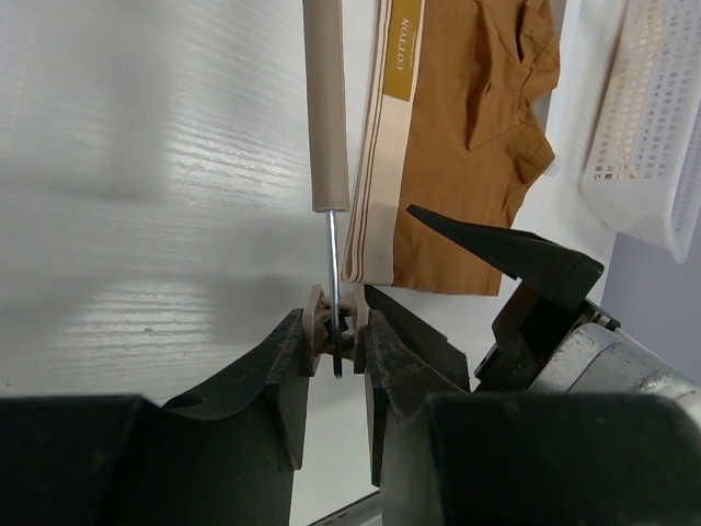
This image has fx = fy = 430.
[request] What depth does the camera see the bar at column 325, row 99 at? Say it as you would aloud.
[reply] Twelve centimetres
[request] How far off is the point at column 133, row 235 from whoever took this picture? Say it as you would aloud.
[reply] Sixteen centimetres
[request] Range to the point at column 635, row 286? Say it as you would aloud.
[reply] Seventy-four centimetres
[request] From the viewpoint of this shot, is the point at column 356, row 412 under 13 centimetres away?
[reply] No
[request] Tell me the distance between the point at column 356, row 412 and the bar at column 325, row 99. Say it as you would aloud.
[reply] Twenty-three centimetres
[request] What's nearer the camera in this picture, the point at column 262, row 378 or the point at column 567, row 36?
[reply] The point at column 262, row 378
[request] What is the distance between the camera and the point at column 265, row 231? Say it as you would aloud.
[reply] Twenty-one centimetres
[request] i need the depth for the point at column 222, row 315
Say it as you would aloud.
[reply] Twenty centimetres
